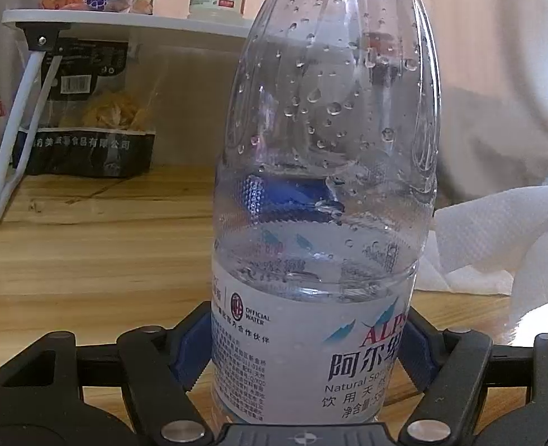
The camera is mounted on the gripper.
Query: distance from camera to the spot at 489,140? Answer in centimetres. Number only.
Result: 83.9
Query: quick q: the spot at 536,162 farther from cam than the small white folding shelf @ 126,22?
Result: Yes
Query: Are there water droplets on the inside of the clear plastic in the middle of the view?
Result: Yes, droplets can be seen on its upper part.
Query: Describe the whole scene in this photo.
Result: A clear plastic water bottle with a white label stands between the black gripper fingers at the bottom of the view. Behind it is a wooden surface with a white shelf and a clear and black food package on the left, and crumpled white paper or tissue on the right.
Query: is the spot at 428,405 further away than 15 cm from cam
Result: No
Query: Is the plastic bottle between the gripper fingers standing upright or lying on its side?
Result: It is standing upright.
